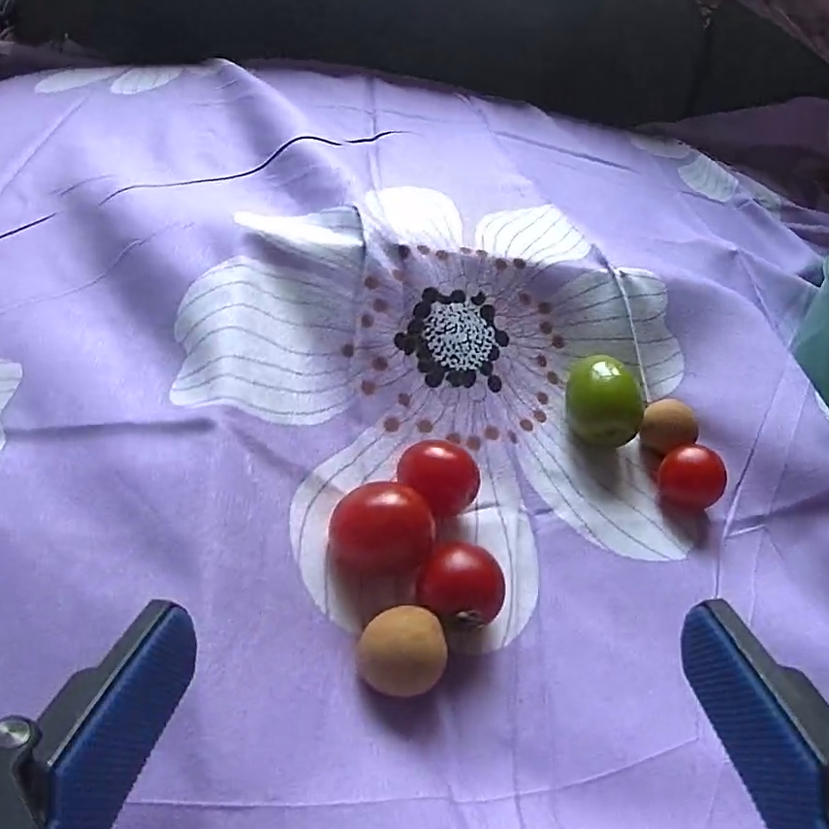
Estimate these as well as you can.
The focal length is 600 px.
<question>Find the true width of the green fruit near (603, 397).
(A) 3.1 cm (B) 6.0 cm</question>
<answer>A</answer>
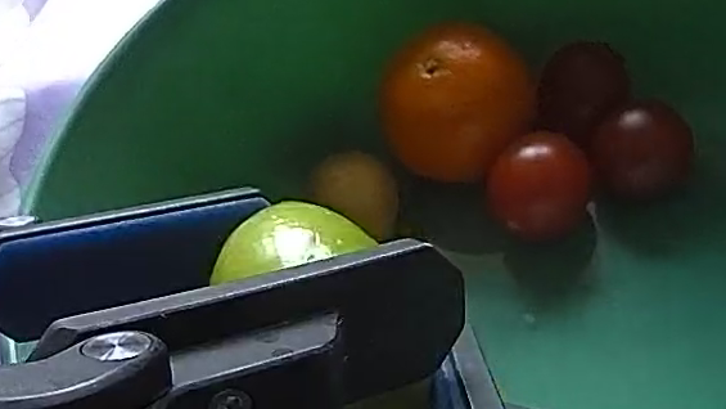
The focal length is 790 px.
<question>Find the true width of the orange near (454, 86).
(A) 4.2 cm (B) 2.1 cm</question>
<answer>A</answer>
